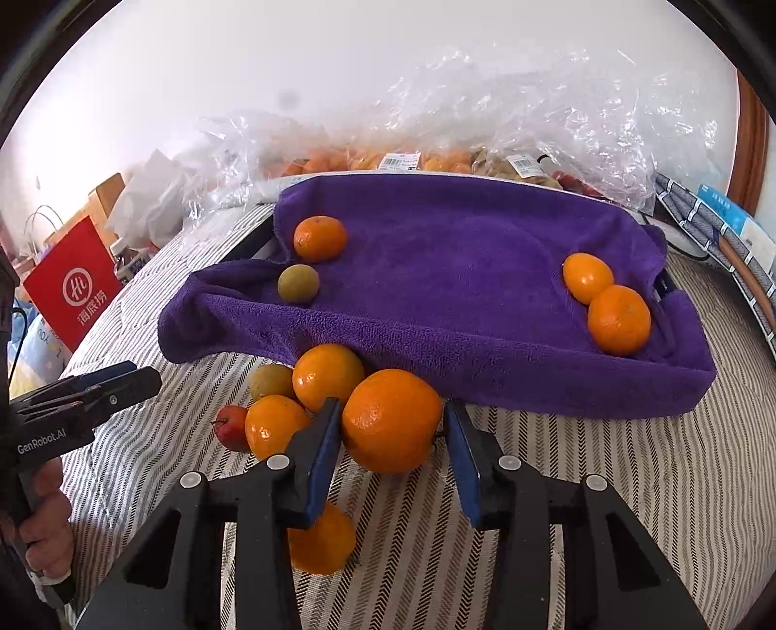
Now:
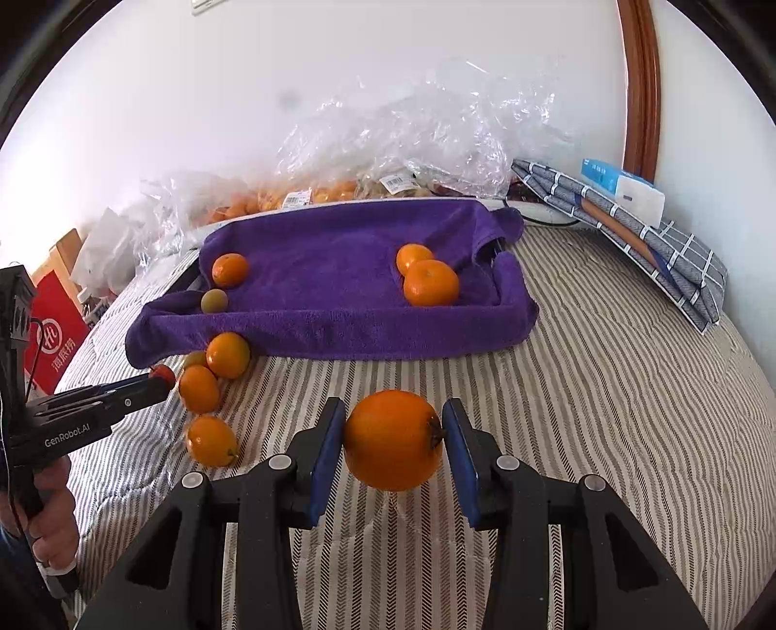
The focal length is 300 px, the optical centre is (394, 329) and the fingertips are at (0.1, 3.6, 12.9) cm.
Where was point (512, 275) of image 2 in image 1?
[694, 324]
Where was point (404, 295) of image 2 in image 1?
[590, 330]
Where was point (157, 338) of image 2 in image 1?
[207, 326]
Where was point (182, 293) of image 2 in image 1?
[247, 263]
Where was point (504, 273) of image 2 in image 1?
[684, 321]
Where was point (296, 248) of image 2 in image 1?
[410, 223]
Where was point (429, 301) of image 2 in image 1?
[626, 344]
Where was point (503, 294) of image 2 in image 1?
[681, 348]
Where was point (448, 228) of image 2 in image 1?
[599, 237]
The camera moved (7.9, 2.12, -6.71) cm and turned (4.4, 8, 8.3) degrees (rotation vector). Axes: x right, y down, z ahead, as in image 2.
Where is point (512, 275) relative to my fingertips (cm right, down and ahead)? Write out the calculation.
Match in image 1: (694, 324)
Lens distortion: too large to triangulate
Estimated depth ≈ 20.7 cm
Right of the camera ≈ 8.8 cm
Down from the camera ≈ -4.0 cm
Offset = (right, down, depth) - fingertips = (8.8, -4.0, 20.7) - (0.1, 3.6, 12.9) = (8.7, -7.6, 7.8) cm
Would the fingertips close on that exact spot? no
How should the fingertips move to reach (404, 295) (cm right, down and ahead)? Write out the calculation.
Match in image 1: (590, 330)
Lens distortion: too large to triangulate
Estimated depth ≈ 22.0 cm
Right of the camera = (x - centre x) * depth / focal length = (404 - 394) * 22.0 / 300 = 0.7 cm
Down from the camera = (y - centre y) * depth / focal length = (295 - 329) * 22.0 / 300 = -2.5 cm
Offset = (right, down, depth) - fingertips = (0.7, -2.5, 22.0) - (0.1, 3.6, 12.9) = (0.6, -6.1, 9.1) cm
Would the fingertips close on that exact spot? no
